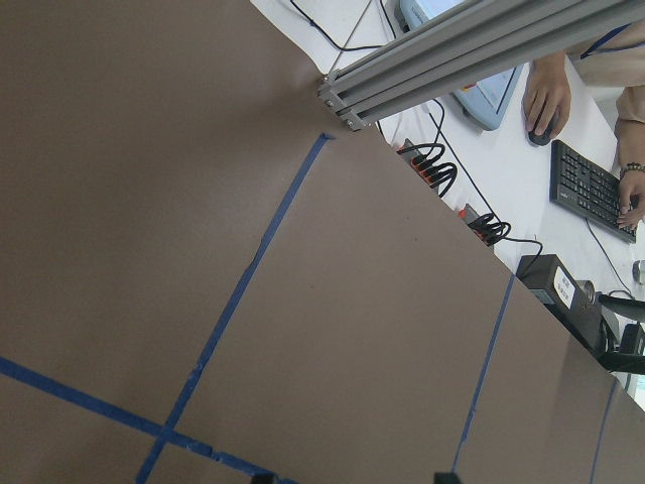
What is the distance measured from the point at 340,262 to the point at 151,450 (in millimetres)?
260

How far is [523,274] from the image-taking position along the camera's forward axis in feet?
2.97

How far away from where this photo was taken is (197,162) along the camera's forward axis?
43.1 cm

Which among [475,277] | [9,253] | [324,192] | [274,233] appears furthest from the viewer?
[475,277]

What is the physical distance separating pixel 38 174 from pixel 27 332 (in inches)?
4.62

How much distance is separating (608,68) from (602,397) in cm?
84.1

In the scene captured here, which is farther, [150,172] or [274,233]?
[274,233]

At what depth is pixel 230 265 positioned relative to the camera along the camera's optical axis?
44.4cm

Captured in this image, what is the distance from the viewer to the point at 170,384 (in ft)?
1.32

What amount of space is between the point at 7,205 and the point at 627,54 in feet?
4.49

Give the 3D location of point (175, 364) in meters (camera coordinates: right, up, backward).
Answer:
(-0.127, -0.104, -0.406)

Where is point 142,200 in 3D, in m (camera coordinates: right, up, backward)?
(-0.153, 0.038, -0.399)

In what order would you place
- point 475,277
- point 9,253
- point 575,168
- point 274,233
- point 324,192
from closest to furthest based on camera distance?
point 9,253 < point 274,233 < point 324,192 < point 475,277 < point 575,168

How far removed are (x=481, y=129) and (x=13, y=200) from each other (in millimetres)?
768

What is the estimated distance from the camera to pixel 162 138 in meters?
0.41

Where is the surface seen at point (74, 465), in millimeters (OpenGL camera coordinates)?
(-189, -167, -354)

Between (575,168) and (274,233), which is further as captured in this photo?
(575,168)

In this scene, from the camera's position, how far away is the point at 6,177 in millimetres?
340

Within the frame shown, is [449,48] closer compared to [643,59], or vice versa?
[449,48]

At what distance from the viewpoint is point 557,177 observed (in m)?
1.03

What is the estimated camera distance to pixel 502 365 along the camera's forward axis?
70.4 centimetres

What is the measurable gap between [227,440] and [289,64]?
38.2cm

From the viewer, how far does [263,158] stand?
1.554 ft
